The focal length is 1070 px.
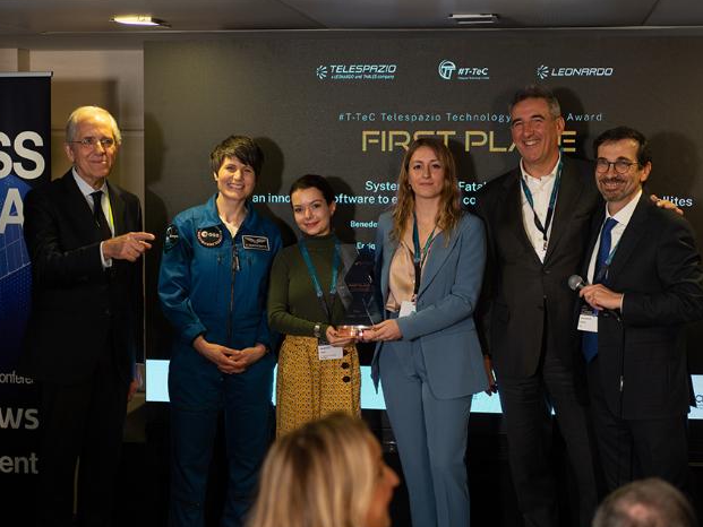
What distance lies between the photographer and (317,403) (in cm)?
461

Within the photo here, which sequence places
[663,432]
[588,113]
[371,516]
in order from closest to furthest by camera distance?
[371,516] < [663,432] < [588,113]

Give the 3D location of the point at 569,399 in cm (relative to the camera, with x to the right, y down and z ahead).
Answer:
(91, 57, 445)

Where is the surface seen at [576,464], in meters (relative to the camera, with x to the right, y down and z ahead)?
(0.95, 0.85, 4.53)

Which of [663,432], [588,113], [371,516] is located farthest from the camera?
[588,113]

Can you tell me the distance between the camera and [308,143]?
5179 millimetres

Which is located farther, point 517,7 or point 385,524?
point 517,7

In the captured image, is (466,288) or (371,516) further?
(466,288)

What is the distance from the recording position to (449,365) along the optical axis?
438 cm

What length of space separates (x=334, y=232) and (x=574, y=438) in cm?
145

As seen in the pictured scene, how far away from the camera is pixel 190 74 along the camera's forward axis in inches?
205

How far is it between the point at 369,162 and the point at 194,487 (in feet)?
5.71

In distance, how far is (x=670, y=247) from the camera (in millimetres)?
4156

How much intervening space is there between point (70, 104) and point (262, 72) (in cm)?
151

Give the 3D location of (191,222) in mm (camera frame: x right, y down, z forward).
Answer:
(-704, -182, 4692)

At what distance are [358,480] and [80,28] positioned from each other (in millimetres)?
3858

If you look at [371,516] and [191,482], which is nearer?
[371,516]

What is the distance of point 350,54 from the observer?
5147 mm

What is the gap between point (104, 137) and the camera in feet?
14.9

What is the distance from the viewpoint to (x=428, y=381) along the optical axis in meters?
4.41

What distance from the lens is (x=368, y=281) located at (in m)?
4.41

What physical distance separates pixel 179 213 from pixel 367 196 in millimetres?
908

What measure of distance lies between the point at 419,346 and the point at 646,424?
95cm
